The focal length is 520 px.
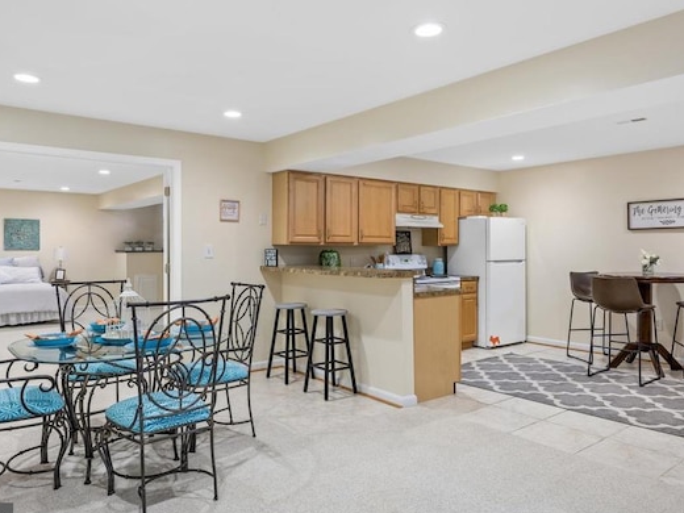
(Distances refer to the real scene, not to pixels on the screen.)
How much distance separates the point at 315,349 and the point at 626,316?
353 centimetres

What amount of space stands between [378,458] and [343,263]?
3.23m

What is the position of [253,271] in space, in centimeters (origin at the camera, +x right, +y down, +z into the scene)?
(-91, 15, 536)

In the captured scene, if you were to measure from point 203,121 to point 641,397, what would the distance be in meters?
4.36

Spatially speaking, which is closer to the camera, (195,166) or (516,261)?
(195,166)

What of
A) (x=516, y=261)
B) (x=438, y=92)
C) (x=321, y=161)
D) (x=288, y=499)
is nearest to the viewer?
(x=288, y=499)

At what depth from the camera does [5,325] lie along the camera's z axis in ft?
27.1

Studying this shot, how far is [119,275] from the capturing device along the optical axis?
10930 millimetres

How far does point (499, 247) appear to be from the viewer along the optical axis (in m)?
6.52

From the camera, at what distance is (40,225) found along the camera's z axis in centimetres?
1025

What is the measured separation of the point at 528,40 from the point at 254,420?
118 inches

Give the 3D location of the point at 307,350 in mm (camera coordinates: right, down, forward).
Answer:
(-330, 892, 4953)

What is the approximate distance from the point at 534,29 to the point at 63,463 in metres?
3.51

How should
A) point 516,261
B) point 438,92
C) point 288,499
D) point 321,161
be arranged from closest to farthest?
point 288,499 < point 438,92 < point 321,161 < point 516,261

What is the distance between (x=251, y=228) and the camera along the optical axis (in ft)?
17.6

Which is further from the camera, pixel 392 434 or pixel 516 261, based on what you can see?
pixel 516 261

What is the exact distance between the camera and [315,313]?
4.50 meters

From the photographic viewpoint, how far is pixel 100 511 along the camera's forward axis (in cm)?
248

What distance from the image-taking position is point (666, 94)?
2753 millimetres

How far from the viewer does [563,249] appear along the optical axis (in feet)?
21.5

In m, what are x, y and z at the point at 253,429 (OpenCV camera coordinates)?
(-0.58, 1.13, 3.41)

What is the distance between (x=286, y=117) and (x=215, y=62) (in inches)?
51.9

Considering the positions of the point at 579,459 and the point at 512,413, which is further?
the point at 512,413
